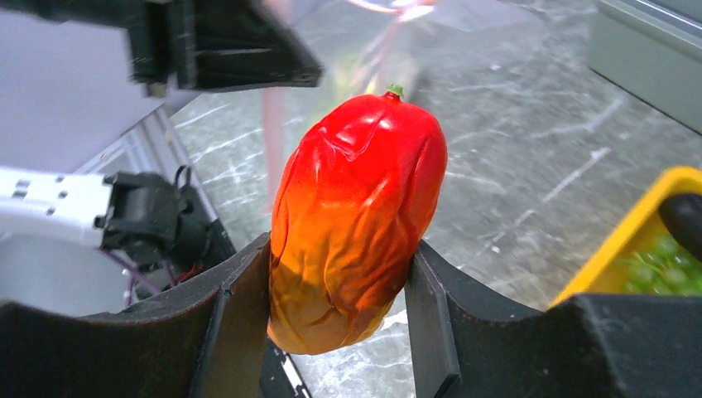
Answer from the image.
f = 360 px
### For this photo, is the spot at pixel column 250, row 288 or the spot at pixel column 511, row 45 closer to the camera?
The spot at pixel column 250, row 288

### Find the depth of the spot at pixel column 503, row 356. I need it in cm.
5.0 cm

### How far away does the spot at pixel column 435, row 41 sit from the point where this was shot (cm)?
53.9 cm

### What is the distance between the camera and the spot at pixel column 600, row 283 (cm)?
33.6 cm

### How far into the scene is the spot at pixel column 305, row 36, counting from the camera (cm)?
61.9 cm

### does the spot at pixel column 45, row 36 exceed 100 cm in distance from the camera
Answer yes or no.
No

